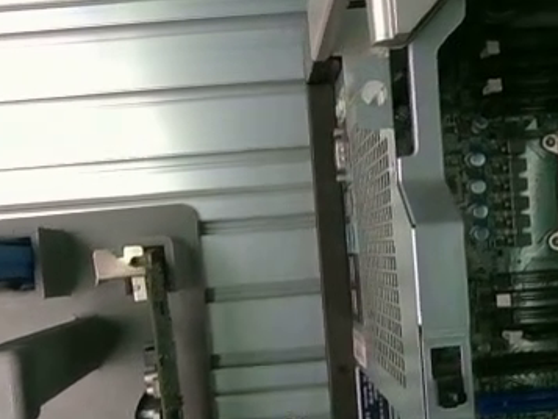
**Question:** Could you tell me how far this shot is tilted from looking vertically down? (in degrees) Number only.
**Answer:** 4

